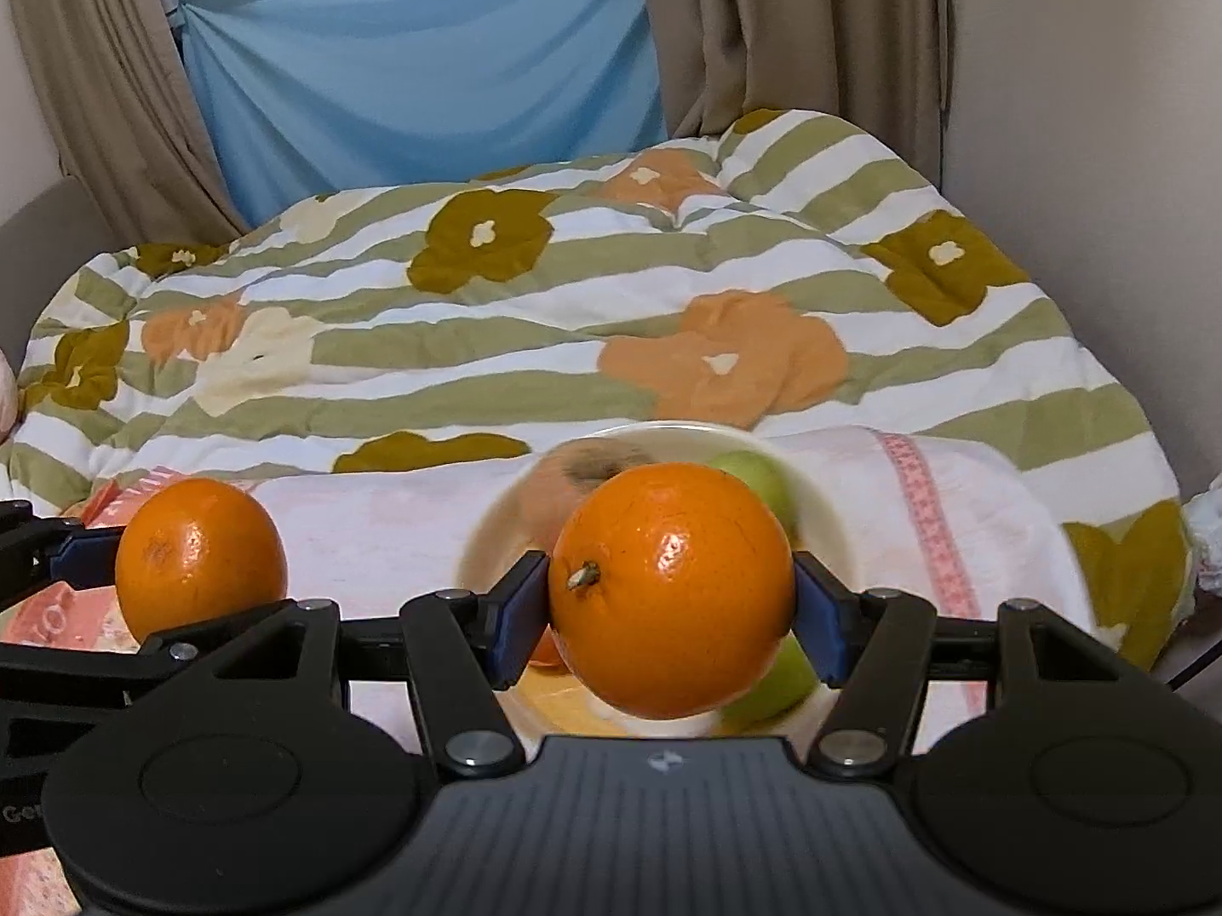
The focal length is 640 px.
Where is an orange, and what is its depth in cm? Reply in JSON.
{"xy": [670, 571], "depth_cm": 11.3}
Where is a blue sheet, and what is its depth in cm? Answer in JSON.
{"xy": [457, 56], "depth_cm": 123.7}
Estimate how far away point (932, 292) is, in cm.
77.7
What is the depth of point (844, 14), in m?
1.087
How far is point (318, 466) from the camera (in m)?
0.690
